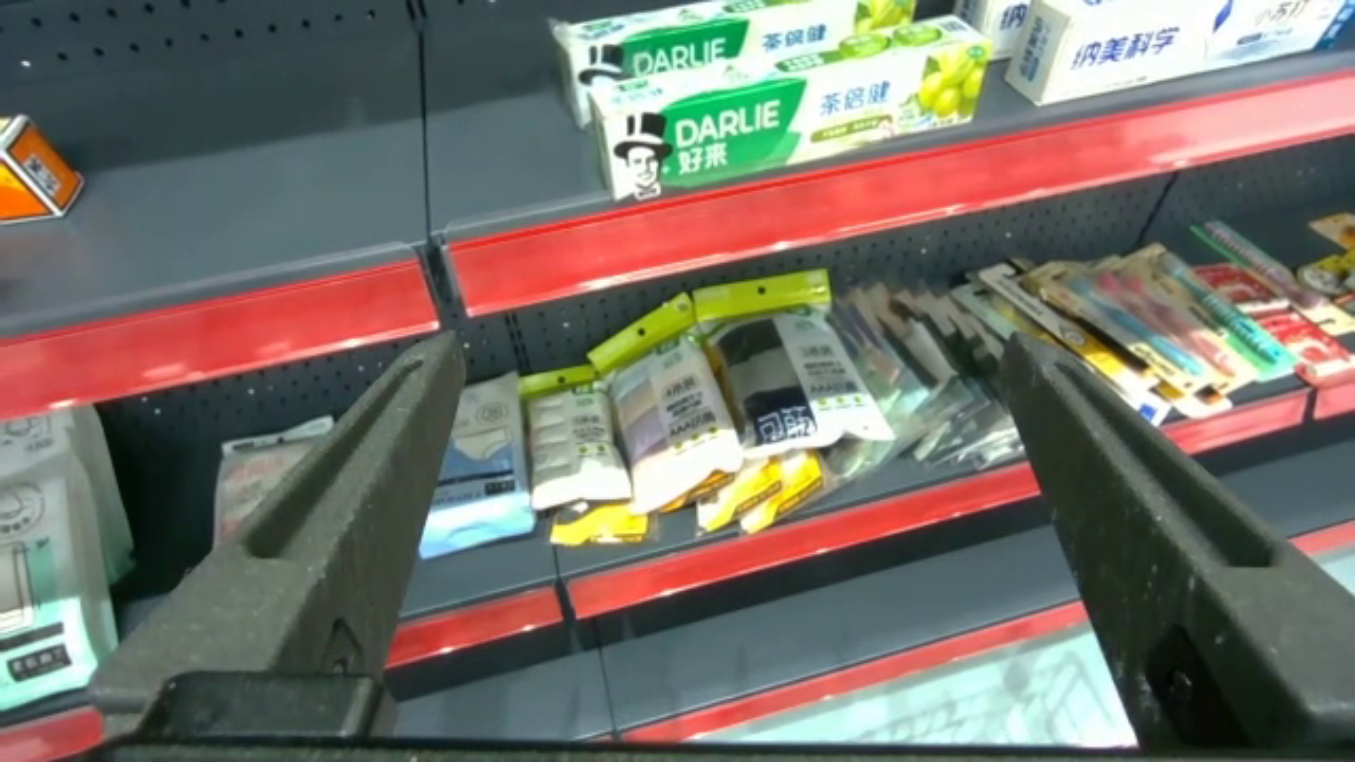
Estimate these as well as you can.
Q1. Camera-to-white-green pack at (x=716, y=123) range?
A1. Approximately 36.4 centimetres

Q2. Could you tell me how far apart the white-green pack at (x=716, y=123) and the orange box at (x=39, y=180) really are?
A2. Approximately 38.0 centimetres

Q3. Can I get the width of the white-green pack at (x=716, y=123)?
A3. Approximately 5.4 centimetres

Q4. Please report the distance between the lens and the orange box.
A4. Approximately 39.6 centimetres

